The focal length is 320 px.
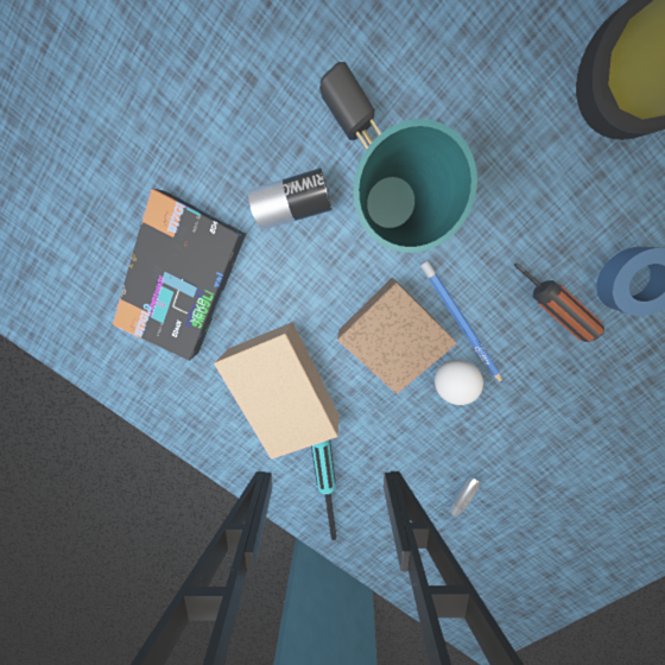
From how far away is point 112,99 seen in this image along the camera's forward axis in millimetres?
258

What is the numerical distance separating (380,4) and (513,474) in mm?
452

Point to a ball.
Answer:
(458,381)

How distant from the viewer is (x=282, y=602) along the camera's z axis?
64.30 inches

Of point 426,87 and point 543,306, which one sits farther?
point 543,306

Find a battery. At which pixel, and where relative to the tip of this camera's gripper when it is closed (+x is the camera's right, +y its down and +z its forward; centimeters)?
[290, 200], offset (-3.1, -15.9, 12.5)

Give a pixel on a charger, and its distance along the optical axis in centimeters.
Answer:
[348,102], 22.2 centimeters

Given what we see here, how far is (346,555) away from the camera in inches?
16.15

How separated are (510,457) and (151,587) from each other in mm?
2105

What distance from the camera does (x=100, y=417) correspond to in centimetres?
131.9

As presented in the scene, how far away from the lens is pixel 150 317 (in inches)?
11.63

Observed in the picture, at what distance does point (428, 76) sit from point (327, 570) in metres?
1.742

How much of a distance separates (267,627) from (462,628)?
1.807 m

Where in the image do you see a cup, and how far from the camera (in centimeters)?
(415,185), 25.3 centimeters

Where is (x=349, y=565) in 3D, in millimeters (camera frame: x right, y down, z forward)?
(23, 308, 416)

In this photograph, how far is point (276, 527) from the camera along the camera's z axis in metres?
1.467

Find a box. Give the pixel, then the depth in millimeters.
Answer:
[394, 336], 278 millimeters

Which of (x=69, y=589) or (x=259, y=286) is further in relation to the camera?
(x=69, y=589)

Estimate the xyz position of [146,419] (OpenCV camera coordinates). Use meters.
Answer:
(-0.212, 0.099, 0.359)

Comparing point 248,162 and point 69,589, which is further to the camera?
point 69,589

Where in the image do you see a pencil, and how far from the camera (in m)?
(460, 318), 0.294 m

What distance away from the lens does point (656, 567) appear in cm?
38.8

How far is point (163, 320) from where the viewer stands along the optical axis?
0.296 metres
